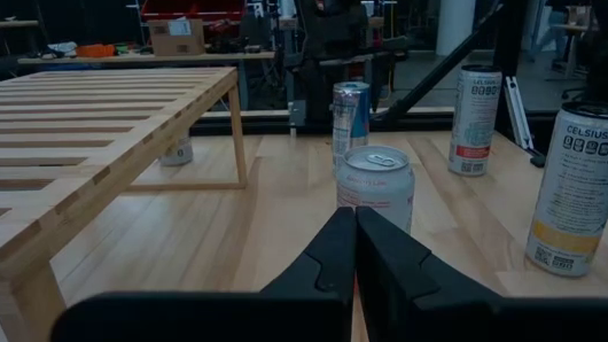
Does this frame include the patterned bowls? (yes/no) no
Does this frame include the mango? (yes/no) no
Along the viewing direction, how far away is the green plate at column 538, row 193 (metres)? not in the image
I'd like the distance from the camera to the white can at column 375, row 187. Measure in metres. 0.282m
